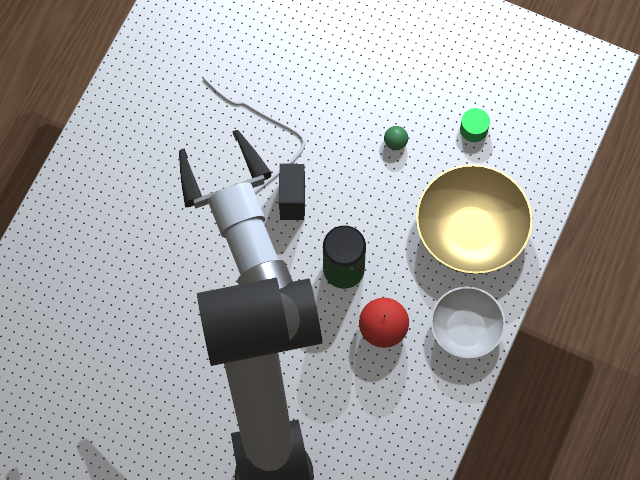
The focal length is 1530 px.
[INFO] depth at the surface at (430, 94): 2.5 meters
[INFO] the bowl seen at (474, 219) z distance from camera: 2.5 meters
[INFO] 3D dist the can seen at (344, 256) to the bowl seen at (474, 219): 0.3 meters
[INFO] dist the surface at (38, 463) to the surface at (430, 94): 0.9 meters
